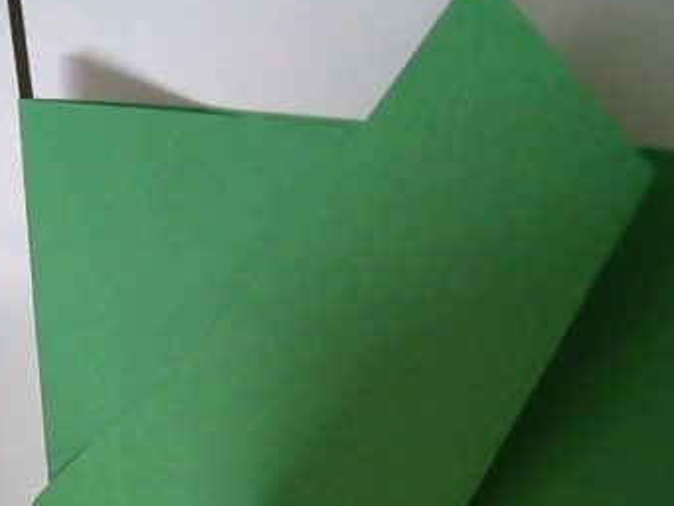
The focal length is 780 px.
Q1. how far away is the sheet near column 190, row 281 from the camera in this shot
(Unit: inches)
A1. ~3.6 in

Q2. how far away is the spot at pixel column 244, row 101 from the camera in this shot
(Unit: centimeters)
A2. ~8.4 cm

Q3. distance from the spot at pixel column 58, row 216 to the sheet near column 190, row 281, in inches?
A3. ~1.1 in

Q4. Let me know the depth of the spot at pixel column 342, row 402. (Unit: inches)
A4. ~3.1 in

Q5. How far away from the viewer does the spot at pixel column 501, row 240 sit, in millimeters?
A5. ~66 mm

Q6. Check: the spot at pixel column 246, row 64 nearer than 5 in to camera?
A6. yes

